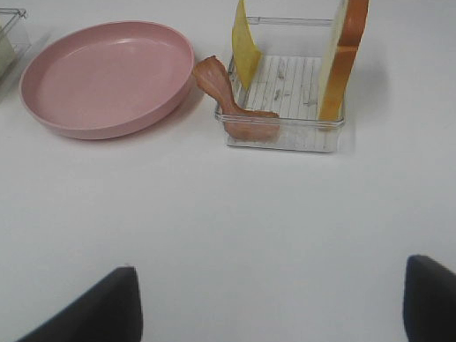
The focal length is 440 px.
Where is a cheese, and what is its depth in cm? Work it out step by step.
Pixel: (244, 43)
Opposite edges: (238, 1), (252, 80)
Apparent size = √((252 − 238)² + (80 − 1)²) = 80 px
True size ≈ 9.3 cm
Depth = focal length × true size ÷ apparent size = 440 × 9.3 ÷ 80 = 51.2 cm
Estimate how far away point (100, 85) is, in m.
0.55
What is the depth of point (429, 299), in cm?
11.2
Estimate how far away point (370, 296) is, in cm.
36.5
